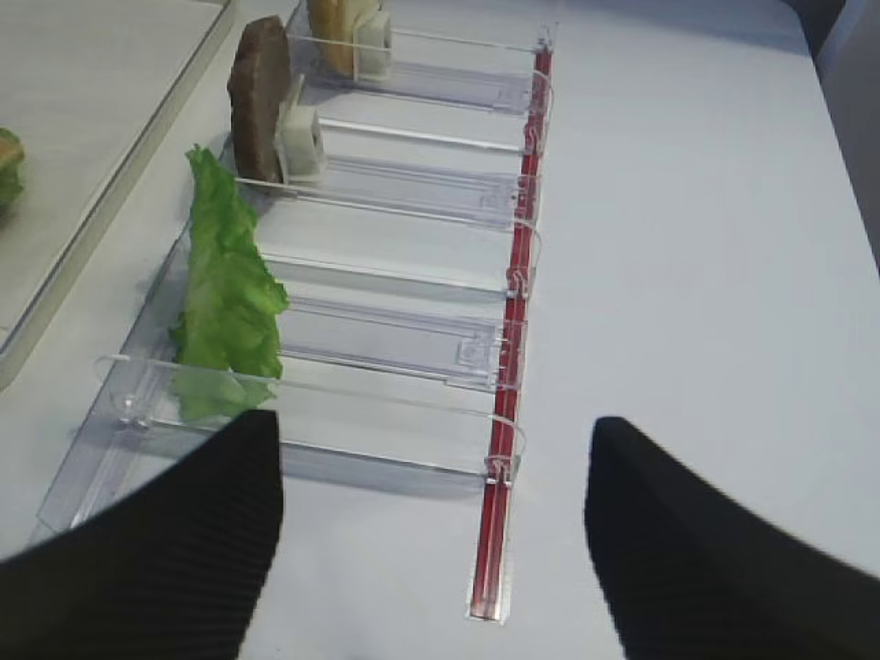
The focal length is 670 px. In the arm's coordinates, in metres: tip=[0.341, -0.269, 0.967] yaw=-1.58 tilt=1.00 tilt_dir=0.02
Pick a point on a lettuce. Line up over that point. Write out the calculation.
Lettuce: at (227, 294)
Going straight down, the gripper lands at: (452, 629)
Gap right in the picture ≈ -0.088 m
Gap up in the picture ≈ 0.108 m
Picture right, in the arm's axes = (cos(yaw), sin(yaw)) = (cos(-1.58), sin(-1.58)) = (-0.009, -1.000)
Picture up, in the arm's axes = (-sin(yaw), cos(yaw)) = (1.000, -0.009)
Move = gap right · picture right + gap up · picture up = -0.088 · (-0.009, -1.000) + 0.108 · (1.000, -0.009) = (0.109, 0.087) m
New position = tip + move = (0.341, -0.269) + (0.109, 0.087) = (0.450, -0.182) m
Length of the move = √(0.109² + 0.087²) = 0.139 m
Lined up already (within 0.02 m)? 0.139 ≥ 0.02, so no
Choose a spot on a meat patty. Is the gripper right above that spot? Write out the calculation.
Meat patty: at (259, 98)
Going straight down, the gripper lands at: (452, 629)
Gap right in the picture ≈ -0.092 m
Gap up in the picture ≈ 0.221 m
Picture right, in the arm's axes = (cos(yaw), sin(yaw)) = (cos(-1.58), sin(-1.58)) = (-0.009, -1.000)
Picture up, in the arm's axes = (-sin(yaw), cos(yaw)) = (1.000, -0.009)
Move = gap right · picture right + gap up · picture up = -0.092 · (-0.009, -1.000) + 0.221 · (1.000, -0.009) = (0.222, 0.090) m
New position = tip + move = (0.341, -0.269) + (0.222, 0.090) = (0.563, -0.179) m
Length of the move = √(0.222² + 0.090²) = 0.240 m
Lined up (within 0.02 m)? 0.240 ≥ 0.02, so no
